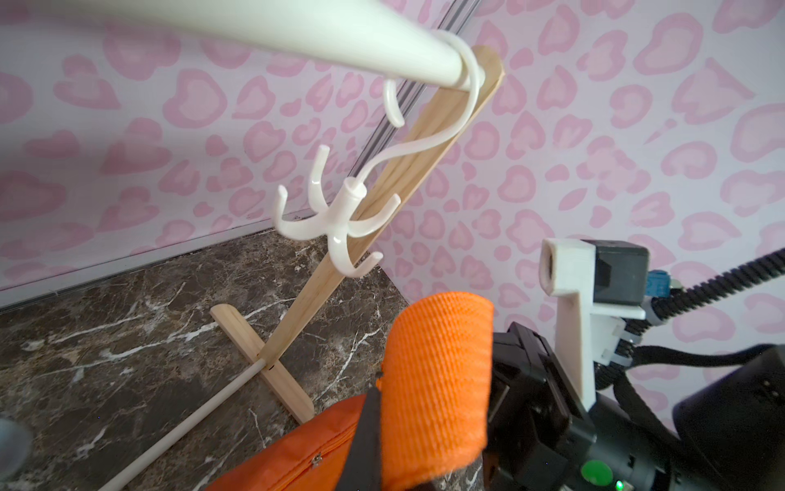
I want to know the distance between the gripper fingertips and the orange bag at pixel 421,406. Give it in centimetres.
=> around 3.2 cm
